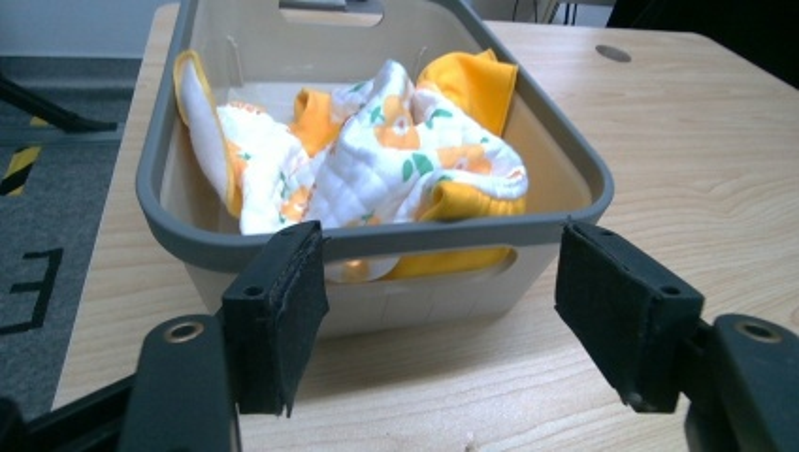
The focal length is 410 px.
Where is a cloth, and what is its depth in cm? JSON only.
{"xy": [383, 157], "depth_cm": 15.3}
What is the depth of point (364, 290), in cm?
16.7
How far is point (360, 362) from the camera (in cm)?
20.1
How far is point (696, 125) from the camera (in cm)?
43.7
